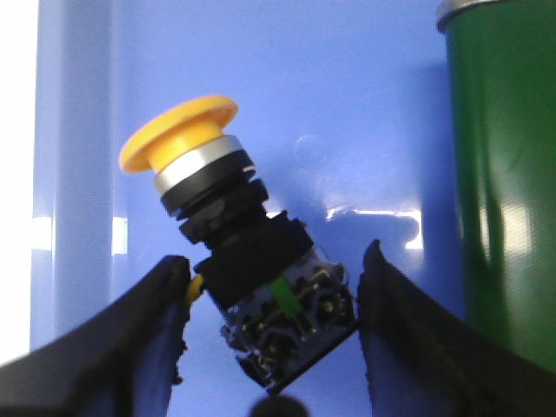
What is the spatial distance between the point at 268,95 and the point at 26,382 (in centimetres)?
17.9

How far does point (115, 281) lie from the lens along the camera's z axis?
8.90 inches

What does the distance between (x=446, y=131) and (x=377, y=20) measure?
6.5 cm

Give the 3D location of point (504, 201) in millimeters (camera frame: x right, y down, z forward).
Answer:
(67, 4, 128)

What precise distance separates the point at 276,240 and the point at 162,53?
0.165 metres

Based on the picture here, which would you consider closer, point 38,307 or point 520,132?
point 520,132

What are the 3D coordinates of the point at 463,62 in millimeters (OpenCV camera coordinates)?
(58, -40, 135)

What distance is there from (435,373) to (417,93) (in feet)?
0.496

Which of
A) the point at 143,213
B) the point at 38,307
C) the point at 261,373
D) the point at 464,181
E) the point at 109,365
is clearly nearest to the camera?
the point at 109,365

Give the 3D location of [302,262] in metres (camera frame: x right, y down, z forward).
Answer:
(0.007, 0.020, 0.115)

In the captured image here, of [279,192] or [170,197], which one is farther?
[279,192]

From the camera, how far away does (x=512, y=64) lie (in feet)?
0.428

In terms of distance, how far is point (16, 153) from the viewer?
0.246 meters

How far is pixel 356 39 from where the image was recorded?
0.211m

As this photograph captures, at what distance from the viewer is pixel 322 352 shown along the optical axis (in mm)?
112

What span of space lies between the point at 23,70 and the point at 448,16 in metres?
0.235

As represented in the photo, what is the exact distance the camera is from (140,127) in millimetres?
235

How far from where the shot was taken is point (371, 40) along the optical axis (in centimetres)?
20.9

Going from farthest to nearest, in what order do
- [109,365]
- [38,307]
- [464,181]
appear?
1. [38,307]
2. [464,181]
3. [109,365]

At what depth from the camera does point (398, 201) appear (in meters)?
0.198

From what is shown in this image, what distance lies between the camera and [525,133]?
128mm

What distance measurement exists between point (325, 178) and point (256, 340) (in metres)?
0.113

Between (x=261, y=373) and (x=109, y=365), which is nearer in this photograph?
(x=109, y=365)
